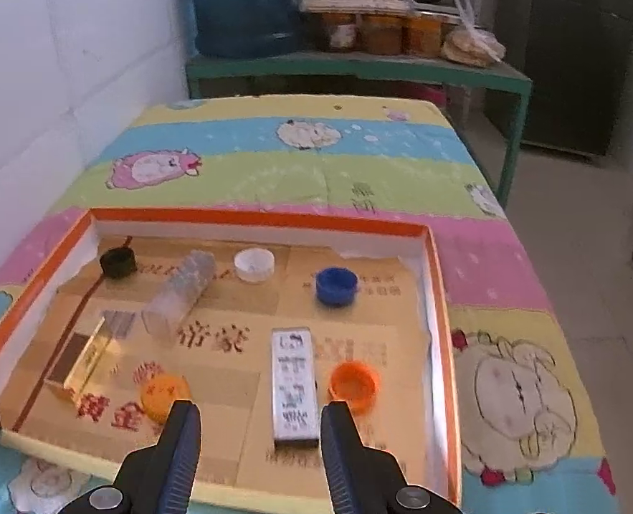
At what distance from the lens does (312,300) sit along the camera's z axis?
1.050ft

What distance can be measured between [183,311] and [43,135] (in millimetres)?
321

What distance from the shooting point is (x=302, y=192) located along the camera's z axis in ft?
1.474

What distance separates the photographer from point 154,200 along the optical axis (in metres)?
0.444

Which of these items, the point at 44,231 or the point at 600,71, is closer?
the point at 44,231

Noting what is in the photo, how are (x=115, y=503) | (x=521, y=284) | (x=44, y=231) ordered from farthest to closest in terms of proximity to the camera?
(x=44, y=231), (x=521, y=284), (x=115, y=503)

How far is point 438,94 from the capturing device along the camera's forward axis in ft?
4.969

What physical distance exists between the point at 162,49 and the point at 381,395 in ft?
2.646

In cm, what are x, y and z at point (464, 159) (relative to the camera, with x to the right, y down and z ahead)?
(19.0, -12.6, 53.7)

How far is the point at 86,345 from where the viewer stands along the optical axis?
0.833ft

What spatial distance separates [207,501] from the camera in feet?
0.628

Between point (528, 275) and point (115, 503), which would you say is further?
point (528, 275)

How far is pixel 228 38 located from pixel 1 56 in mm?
673

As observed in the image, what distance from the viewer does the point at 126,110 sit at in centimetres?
65.0

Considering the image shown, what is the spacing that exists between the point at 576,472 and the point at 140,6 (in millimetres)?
865

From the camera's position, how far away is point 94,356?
262mm

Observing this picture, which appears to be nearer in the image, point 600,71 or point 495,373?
point 495,373

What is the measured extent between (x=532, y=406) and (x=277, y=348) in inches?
6.74

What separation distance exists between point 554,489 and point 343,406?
0.184 metres

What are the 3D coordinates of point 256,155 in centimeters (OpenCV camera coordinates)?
(-7.1, -12.3, 52.3)

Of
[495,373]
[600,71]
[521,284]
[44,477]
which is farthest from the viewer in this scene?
[600,71]

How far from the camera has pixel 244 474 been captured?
0.213 m

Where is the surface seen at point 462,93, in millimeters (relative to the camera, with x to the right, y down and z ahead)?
(711, -789, 1952)
